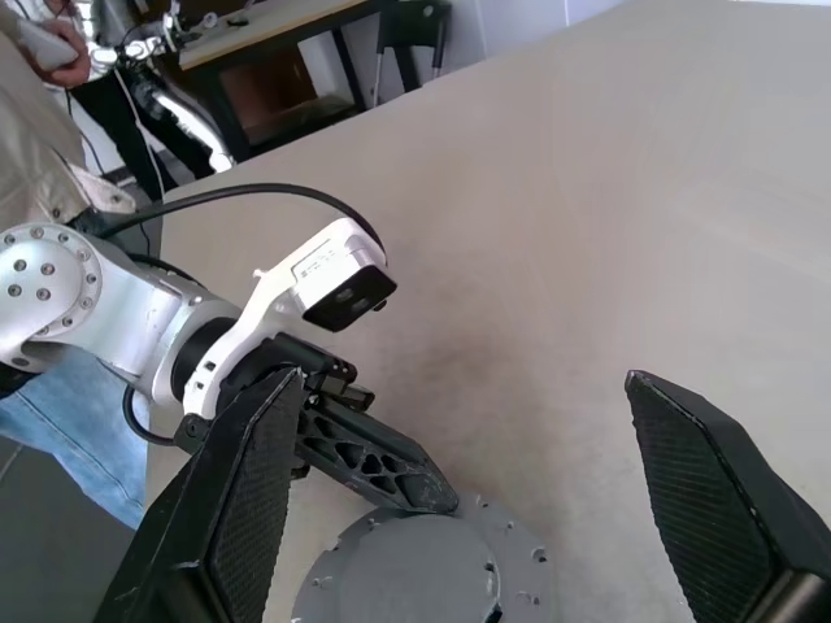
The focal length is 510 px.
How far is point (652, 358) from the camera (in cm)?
28.3
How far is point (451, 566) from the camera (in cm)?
16.9
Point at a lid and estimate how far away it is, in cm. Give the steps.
Location: (417, 571)
Opposite edges: (318, 557), (545, 557)
Apparent size = 545 - 318 = 227 px
True size: about 8.1 cm
Depth = focal length * true size / apparent size = 510 * 8.1 / 227 = 18.2 cm
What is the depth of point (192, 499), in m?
0.067
